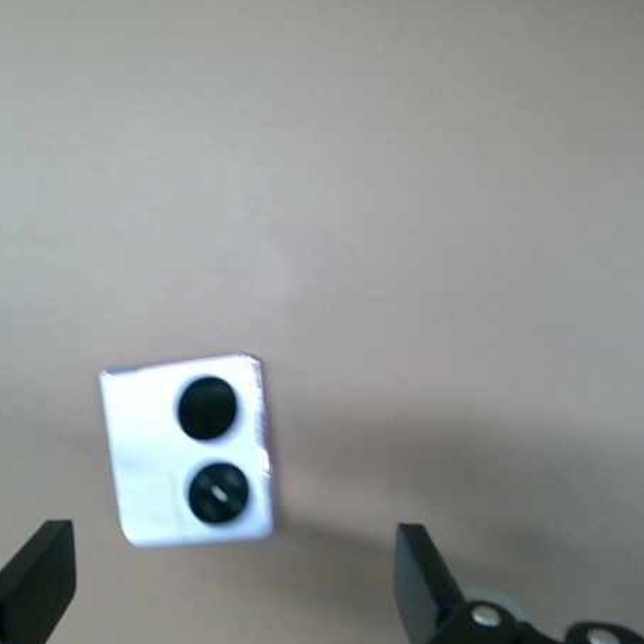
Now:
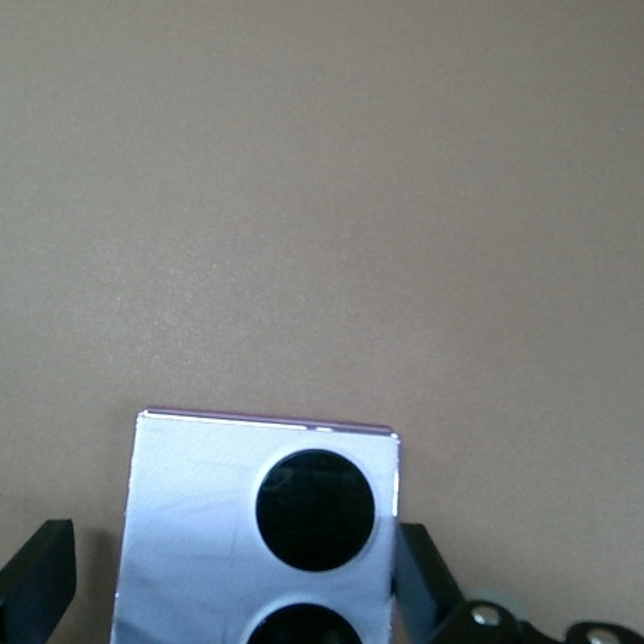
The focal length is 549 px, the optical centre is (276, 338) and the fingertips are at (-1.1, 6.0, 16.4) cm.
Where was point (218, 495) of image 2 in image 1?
[151, 411]
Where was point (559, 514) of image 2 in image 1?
[370, 381]
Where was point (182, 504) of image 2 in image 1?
[136, 420]
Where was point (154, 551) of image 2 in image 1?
[127, 449]
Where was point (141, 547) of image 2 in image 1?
[120, 448]
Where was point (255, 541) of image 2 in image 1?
[177, 432]
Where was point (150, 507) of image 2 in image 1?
[117, 426]
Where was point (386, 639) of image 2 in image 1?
[262, 472]
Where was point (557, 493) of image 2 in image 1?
[367, 369]
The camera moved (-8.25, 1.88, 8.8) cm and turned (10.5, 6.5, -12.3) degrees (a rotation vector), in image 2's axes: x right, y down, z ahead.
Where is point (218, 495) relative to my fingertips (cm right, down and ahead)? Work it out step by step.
In image 1: (151, 411)
Lens distortion: small
Corrected for the turn = (151, 411) rotated by (-10.5, -6.5, 12.3) degrees = (52, 483)
Shift in x = 52 - 218 = -166 px
Pixels from centre = 52 - 276 = -224 px
Depth = (focal length * move right - pixels from centre * move ahead) / shift = (549 * (-8.25) - (-224) * 8.8) / (-166) = (-4529.25 - (-1971.2)) / (-166) = -2558.05 / (-166) = 15.4 cm
Right of the camera = (x - centre x) * depth / focal length = (218 - 276) * 15.4 / 549 = -1.6 cm
Down from the camera = (y - centre y) * depth / focal length = (495 - 338) * 15.4 / 549 = 4.4 cm
Offset = (right, down, depth) - fingertips = (-1.6, 4.4, 15.4) - (-1.1, 6.0, 16.4) = (-0.5, -1.6, -1.0) cm
Would the fingertips close on that exact spot? maybe
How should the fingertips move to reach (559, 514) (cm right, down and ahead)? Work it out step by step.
In image 1: (370, 381)
Lens distortion: small
Corrected for the turn = (370, 381) rotated by (-10.5, -6.5, 12.3) degrees = (287, 496)
Shift in x = 287 - 559 = -272 px
Pixels from centre = 287 - 276 = 11 px
Depth = (focal length * move right - pixels from centre * move ahead) / shift = (549 * (-8.25) - 11 * 8.8) / (-272) = (-4529.25 - 96.8) / (-272) = -4626.05 / (-272) = 17.0 cm
Right of the camera = (x - centre x) * depth / focal length = (559 - 276) * 17.0 / 549 = 8.8 cm
Down from the camera = (y - centre y) * depth / focal length = (514 - 338) * 17.0 / 549 = 5.4 cm
Offset = (right, down, depth) - fingertips = (8.8, 5.4, 17.0) - (-1.1, 6.0, 16.4) = (9.9, -0.6, 0.6) cm
Would the fingertips close on that exact spot? no
